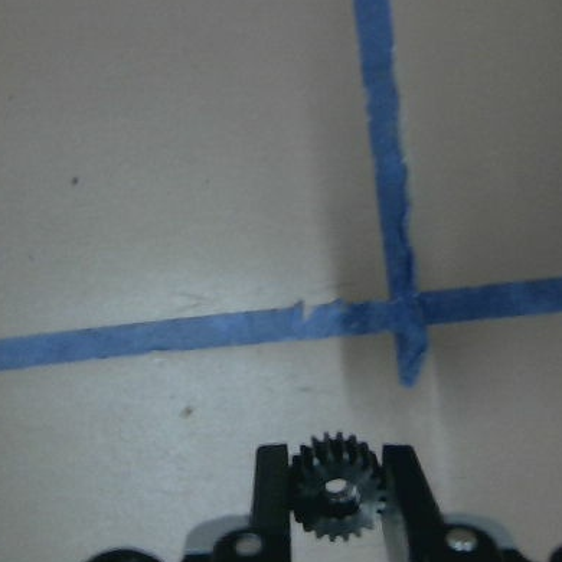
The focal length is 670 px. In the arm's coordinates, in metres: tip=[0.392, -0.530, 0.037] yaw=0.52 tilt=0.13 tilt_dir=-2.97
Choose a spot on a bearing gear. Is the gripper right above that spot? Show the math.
Bearing gear: at (337, 477)
Where the gripper would land: (335, 489)
Offset right in the picture: about 0.001 m
Offset up in the picture: about 0.008 m
Picture right, in the arm's axes = (cos(yaw), sin(yaw)) = (cos(0.52), sin(0.52)) = (0.868, 0.497)
Picture up, in the arm's axes = (-sin(yaw), cos(yaw)) = (-0.497, 0.868)
Move = offset right * picture right + offset up * picture up = 0.001 * (0.868, 0.497) + 0.008 * (-0.497, 0.868) = (-0.003, 0.007) m
Target = tip + move = (0.392, -0.530) + (-0.003, 0.007) = (0.389, -0.523) m
Distance to move = sqrt((-0.003)^2 + 0.007^2) = 0.008 m
Lined up (within 0.02 m)? 0.008 < 0.02, so yes
